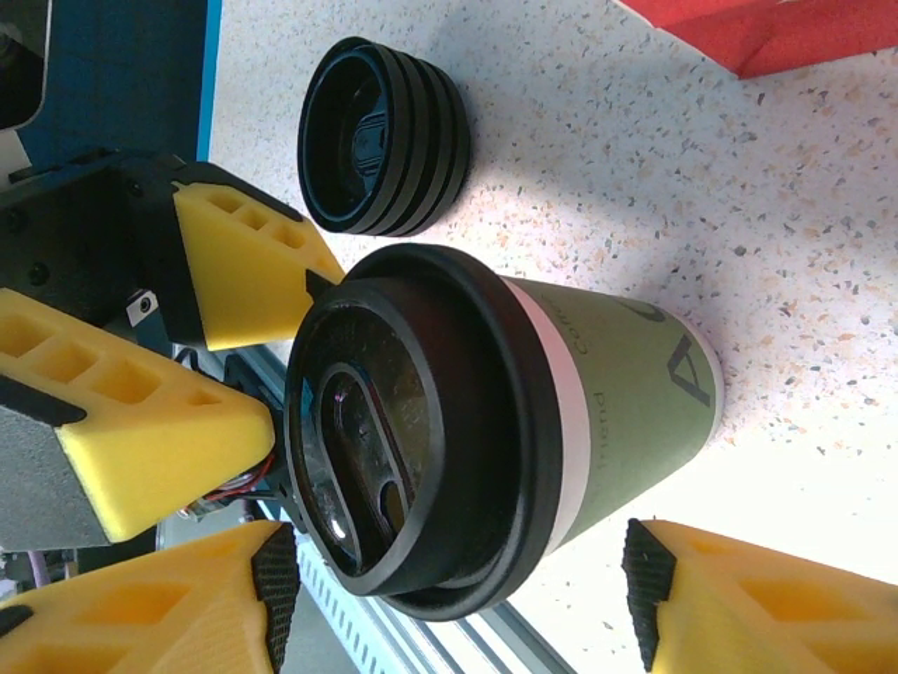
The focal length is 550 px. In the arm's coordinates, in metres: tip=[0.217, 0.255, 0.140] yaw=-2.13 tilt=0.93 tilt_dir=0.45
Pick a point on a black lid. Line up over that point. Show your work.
Black lid: at (423, 417)
Spot straight below the gripper: (512, 528)
Gap right in the image ≈ -0.011 m
Gap up in the image ≈ 0.020 m
Image right, in the arm's axes = (cos(yaw), sin(yaw)) = (cos(-2.13), sin(-2.13)) = (-0.531, -0.848)
Image up, in the arm's axes = (-sin(yaw), cos(yaw)) = (0.848, -0.531)
Move = gap right * image right + gap up * image up = -0.011 * (-0.531, -0.848) + 0.020 * (0.848, -0.531) = (0.023, -0.001) m
New position = tip + move = (0.217, 0.255) + (0.023, -0.001) = (0.240, 0.254) m
Length of the move = sqrt(0.023^2 + (-0.001)^2) = 0.023 m
Lined up to begin with (within 0.02 m)? 0.023 >= 0.02, so no
